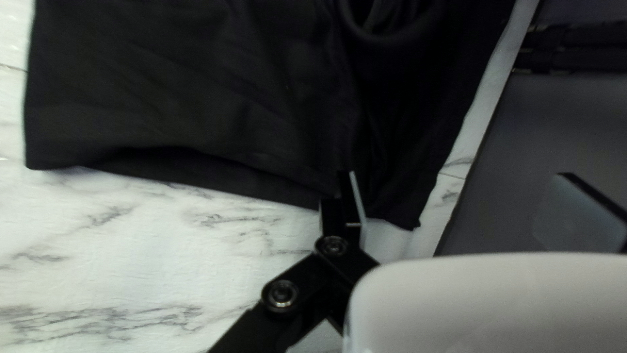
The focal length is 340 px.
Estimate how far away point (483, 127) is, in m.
0.377
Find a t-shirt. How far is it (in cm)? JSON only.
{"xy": [189, 98], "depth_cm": 23.6}
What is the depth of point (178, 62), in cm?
23.1
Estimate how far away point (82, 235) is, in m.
0.259
